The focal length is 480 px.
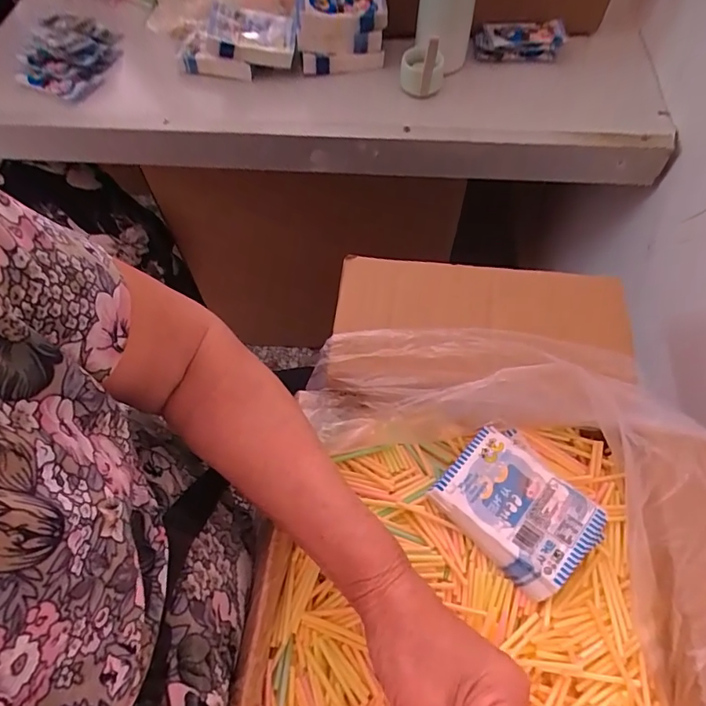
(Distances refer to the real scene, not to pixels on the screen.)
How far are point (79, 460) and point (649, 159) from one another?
0.63 meters

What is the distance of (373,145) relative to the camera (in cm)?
56.4

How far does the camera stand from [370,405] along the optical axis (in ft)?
1.28

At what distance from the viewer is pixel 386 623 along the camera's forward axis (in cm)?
25.8

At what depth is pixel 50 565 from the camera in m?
0.20

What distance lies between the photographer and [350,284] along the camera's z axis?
0.47m

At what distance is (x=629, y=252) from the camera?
27.65 inches

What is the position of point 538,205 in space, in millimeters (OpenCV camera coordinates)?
(239, -189, 632)

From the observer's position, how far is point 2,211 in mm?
222

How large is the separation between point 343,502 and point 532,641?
16.4cm

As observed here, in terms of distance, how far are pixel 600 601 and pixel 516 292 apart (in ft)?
0.84

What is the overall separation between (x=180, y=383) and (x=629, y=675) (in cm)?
34.7

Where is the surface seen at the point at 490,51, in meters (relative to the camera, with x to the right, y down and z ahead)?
(0.162, -0.355, 0.585)

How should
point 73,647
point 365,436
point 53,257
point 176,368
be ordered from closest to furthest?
1. point 73,647
2. point 53,257
3. point 176,368
4. point 365,436

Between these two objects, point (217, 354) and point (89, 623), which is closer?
point (89, 623)

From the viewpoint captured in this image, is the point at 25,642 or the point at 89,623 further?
the point at 89,623

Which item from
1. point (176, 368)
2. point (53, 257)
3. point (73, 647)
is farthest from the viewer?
point (176, 368)

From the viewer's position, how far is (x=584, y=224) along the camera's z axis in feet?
2.19

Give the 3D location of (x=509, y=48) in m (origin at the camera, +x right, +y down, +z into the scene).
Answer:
(0.176, -0.343, 0.560)

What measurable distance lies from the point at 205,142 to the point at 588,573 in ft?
1.93

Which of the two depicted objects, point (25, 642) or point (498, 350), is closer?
point (25, 642)

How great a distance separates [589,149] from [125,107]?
0.61 m

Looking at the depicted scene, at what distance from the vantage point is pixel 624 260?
717mm
